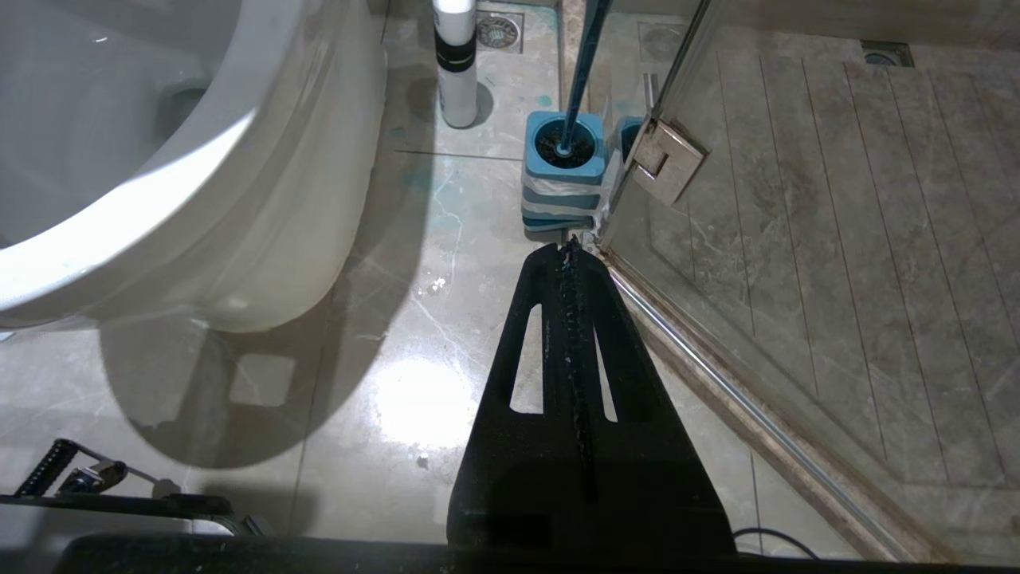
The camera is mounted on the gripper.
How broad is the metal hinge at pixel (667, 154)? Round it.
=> around 7 cm
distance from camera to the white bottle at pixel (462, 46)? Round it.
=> around 72 cm
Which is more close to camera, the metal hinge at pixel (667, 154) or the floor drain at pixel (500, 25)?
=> the metal hinge
